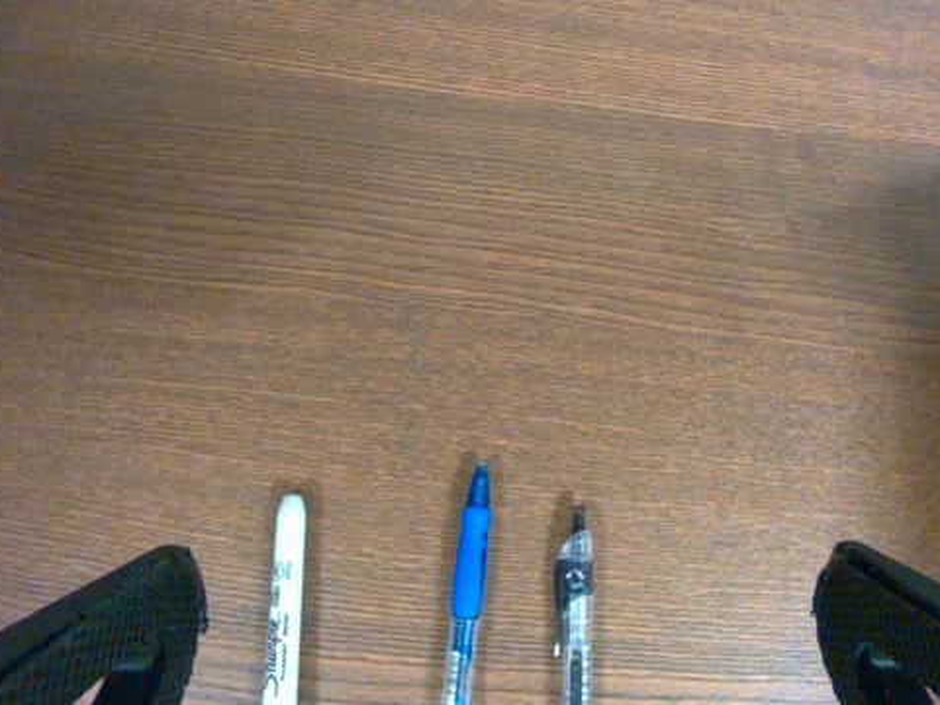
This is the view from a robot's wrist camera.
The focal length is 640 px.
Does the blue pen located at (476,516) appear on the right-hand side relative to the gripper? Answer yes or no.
No.
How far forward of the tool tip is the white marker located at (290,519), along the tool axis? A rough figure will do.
12 centimeters.
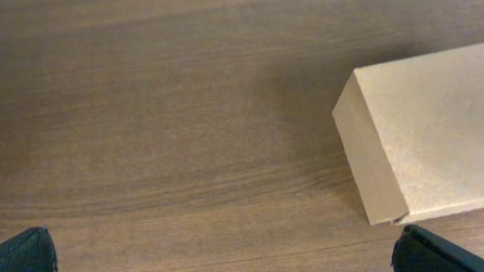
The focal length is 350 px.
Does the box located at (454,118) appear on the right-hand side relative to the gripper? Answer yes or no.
Yes.
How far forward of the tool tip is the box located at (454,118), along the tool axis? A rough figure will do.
20 centimeters.
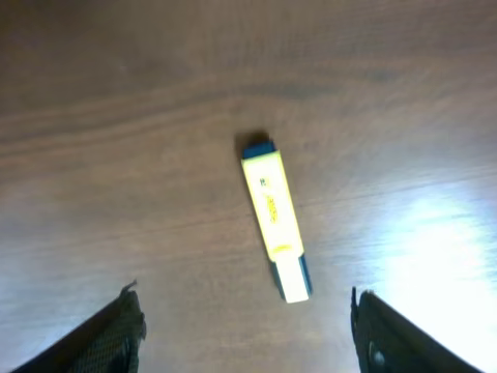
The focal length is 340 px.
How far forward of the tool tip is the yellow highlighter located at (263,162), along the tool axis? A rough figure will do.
13 centimeters.
